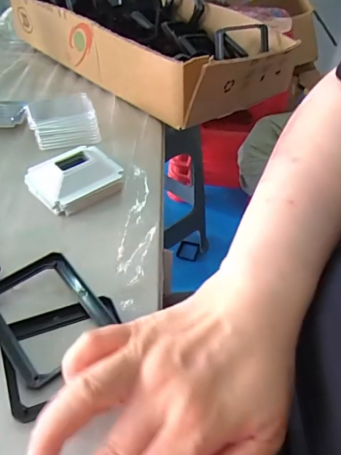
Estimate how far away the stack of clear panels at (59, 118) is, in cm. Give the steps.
Endpoints: (29, 128), (96, 115)
Real size ≈ 7.7 cm
Apparent size = √((96 - 29)² + (128 - 115)²) = 68 px
Focal length ≈ 400 px
Distance from the camera = focal length · real size / apparent size = 400 · 7.7 / 68 = 45.3 cm
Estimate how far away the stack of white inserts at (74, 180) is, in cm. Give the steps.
Endpoints: (37, 198), (112, 160)
Real size ≈ 8.0 cm
Apparent size = √((112 - 37)² + (198 - 160)²) = 84 px
Distance from the camera = focal length · real size / apparent size = 400 · 8.0 / 84 = 38.1 cm
